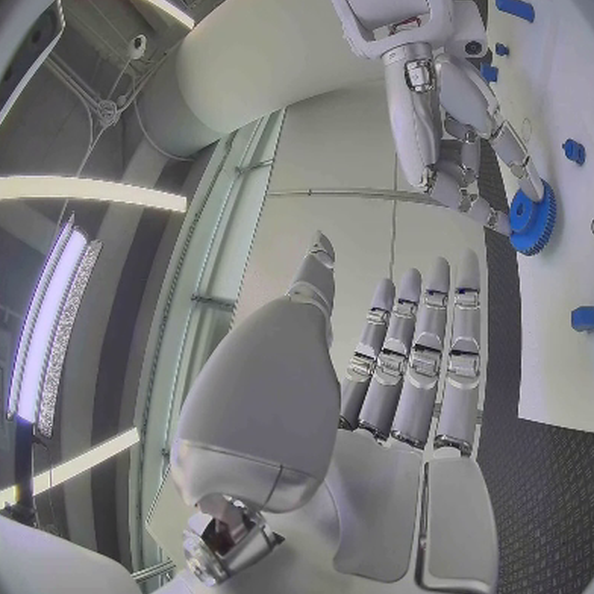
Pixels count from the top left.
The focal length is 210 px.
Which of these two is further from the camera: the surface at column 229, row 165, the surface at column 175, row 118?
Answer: the surface at column 229, row 165
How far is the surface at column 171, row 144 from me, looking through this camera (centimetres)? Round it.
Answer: 140 centimetres
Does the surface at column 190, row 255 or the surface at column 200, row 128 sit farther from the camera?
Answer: the surface at column 190, row 255
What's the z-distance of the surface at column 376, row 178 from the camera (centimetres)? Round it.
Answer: 99 centimetres
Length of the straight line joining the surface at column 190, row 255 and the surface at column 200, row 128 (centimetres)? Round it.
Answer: 87 centimetres
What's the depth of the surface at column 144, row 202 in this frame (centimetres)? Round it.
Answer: 108 centimetres
